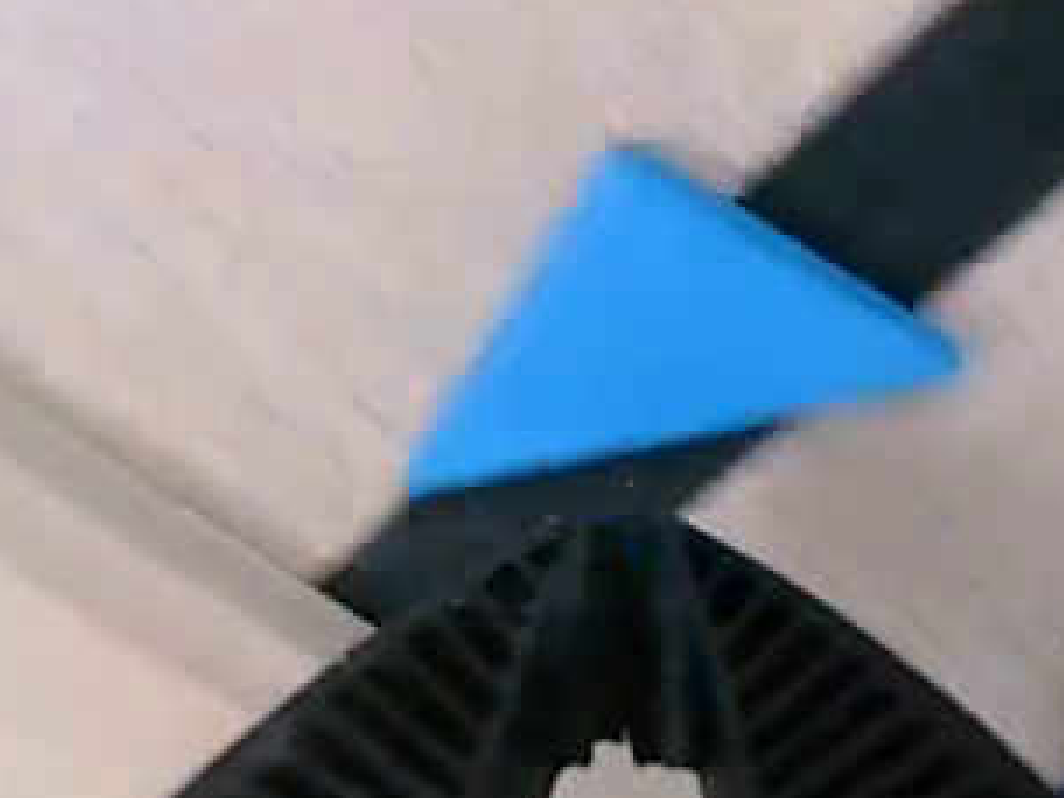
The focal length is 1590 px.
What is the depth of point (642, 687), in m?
0.12
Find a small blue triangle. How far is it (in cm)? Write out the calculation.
Location: (670, 320)
Edges: (627, 150), (687, 434)
Apparent span = √((687 - 627)² + (434 - 150)²) = 290 px
Real span ≈ 2.5 cm
Depth = focal length × real span / apparent span = 1590 × 2.5 / 290 = 13.7 cm
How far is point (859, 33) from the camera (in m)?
0.13
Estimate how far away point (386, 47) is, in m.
0.13
